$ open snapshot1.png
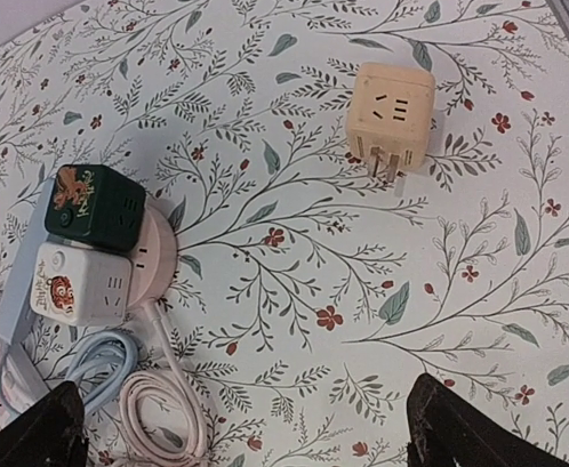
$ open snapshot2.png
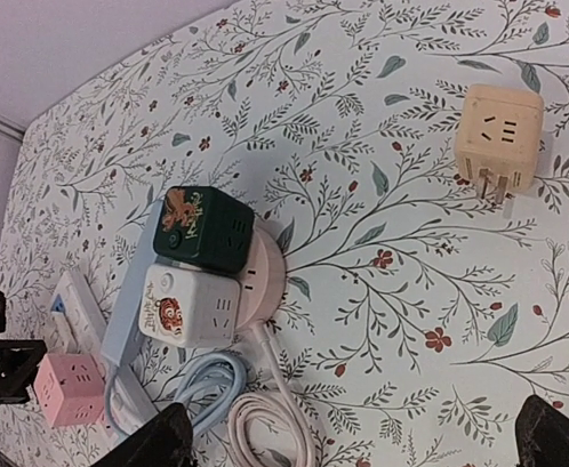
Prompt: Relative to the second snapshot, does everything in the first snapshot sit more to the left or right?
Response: Left.

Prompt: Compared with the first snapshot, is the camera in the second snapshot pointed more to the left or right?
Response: Left.

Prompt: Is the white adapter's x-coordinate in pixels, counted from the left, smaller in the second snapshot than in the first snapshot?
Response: No.

